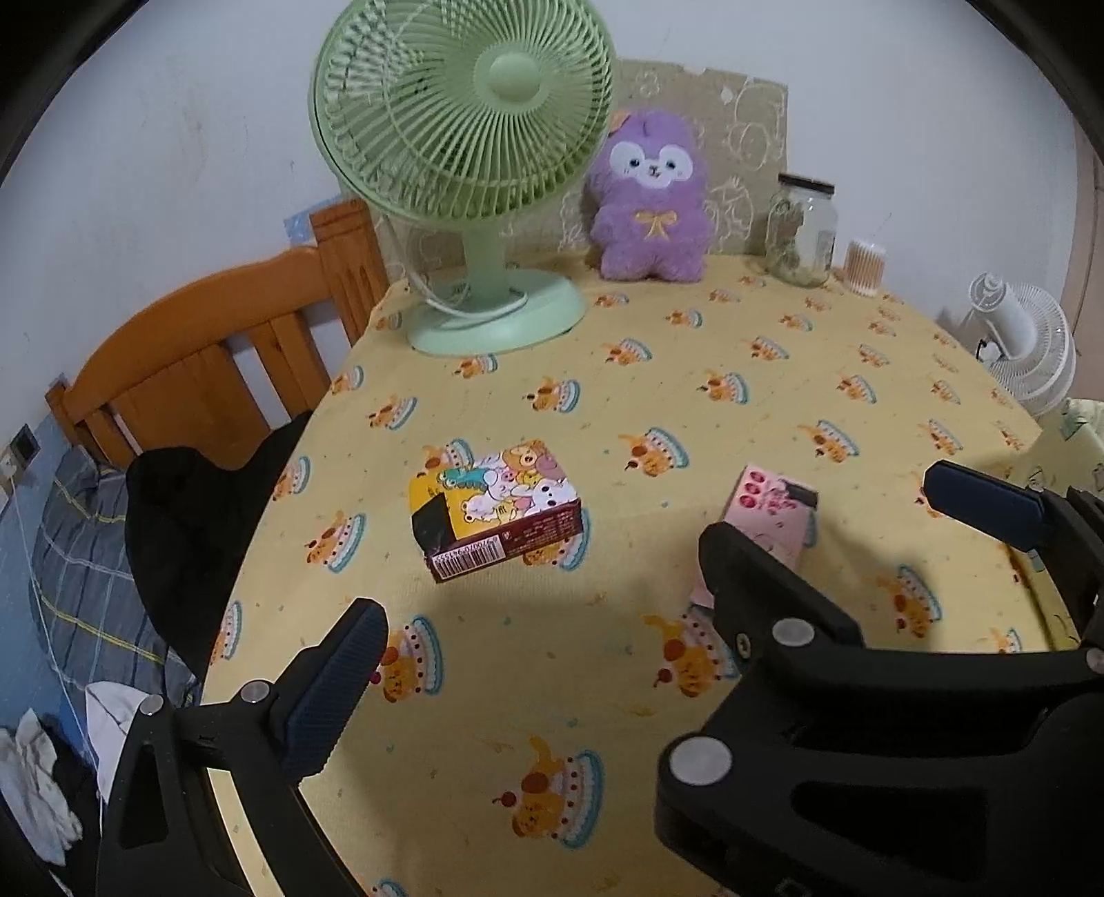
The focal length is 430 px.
Input: nearer the camera? the wooden headboard or the green desk fan
A) the wooden headboard B) the green desk fan
Output: B
Input: The cartoon-printed box located at [496, 509]: how long?
A) 138 mm B) 74 mm C) 257 mm
Output: B
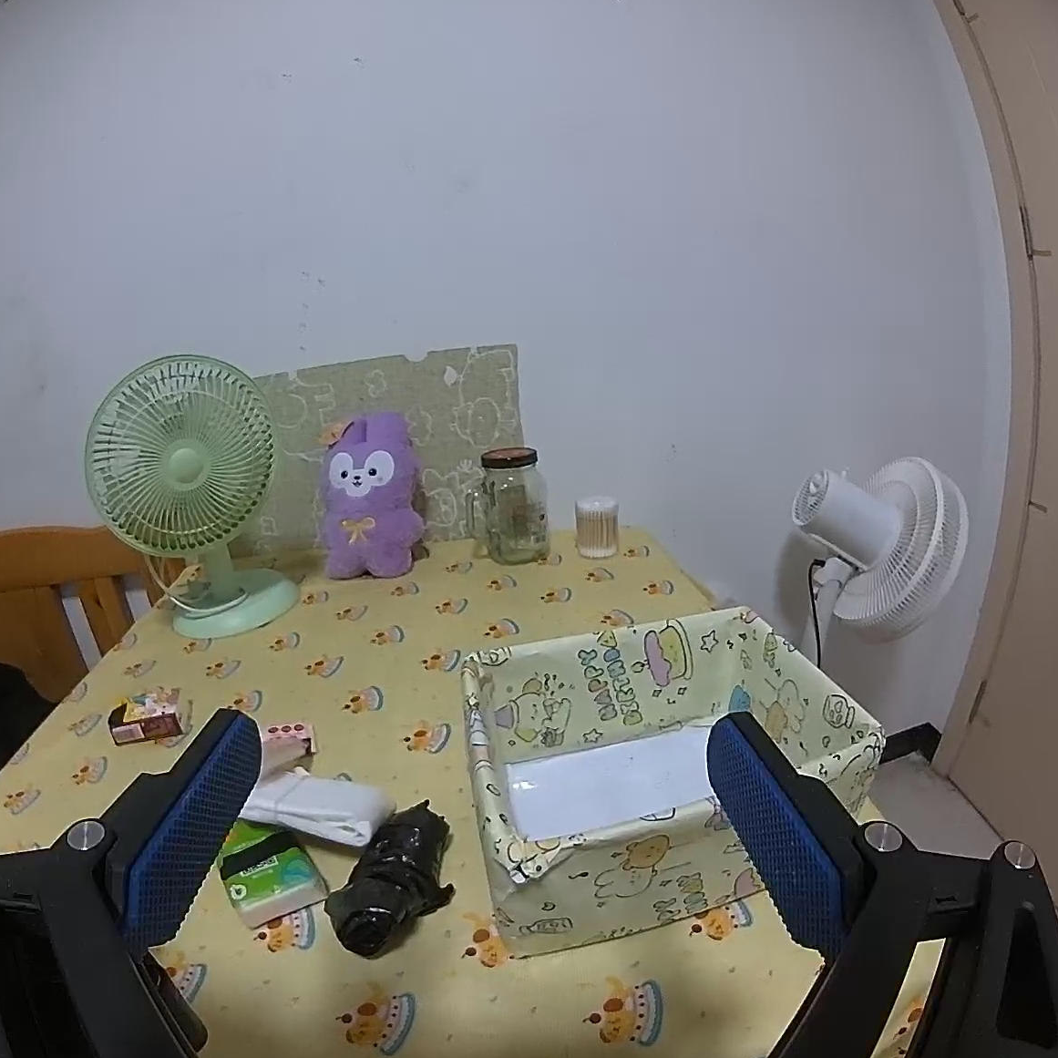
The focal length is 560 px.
Input: nearer the camera? the purple plush toy or the box located at [585, 731]
A) the purple plush toy B) the box
Output: B
Input: The purple plush toy: how long?
A) 459 mm B) 110 mm C) 225 mm
Output: C
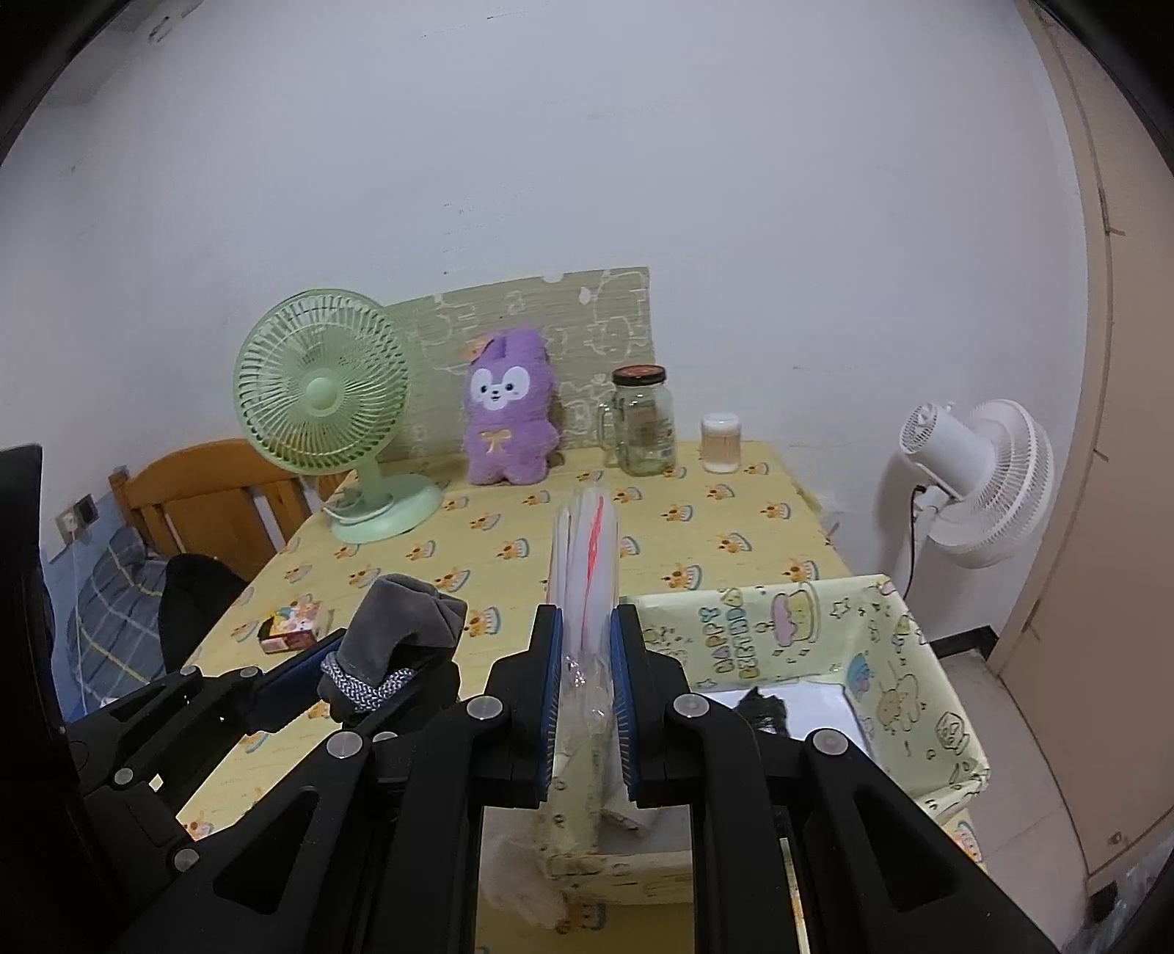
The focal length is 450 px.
Input: nearer the camera? the purple plush or the fabric-lined bin located at [850, 634]
A) the purple plush B) the fabric-lined bin
Output: B
